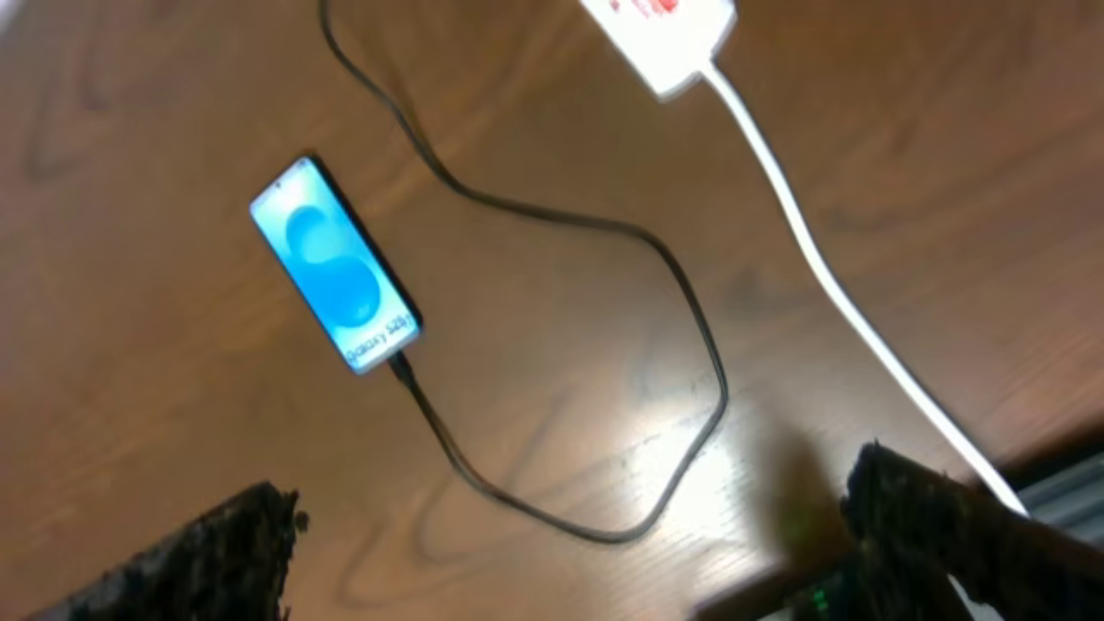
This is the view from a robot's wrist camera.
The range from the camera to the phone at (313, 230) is 42.0 cm.
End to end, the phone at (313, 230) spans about 15.7 cm.
